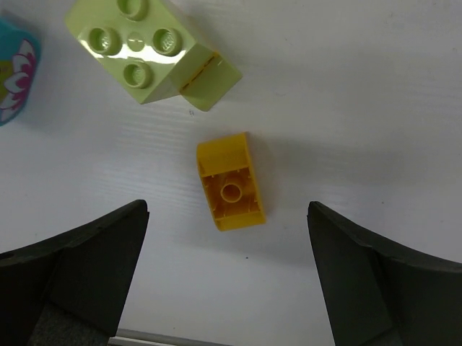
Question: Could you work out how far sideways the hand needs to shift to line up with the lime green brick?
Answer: left by 25 mm

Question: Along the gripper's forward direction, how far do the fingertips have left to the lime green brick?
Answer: 14 mm

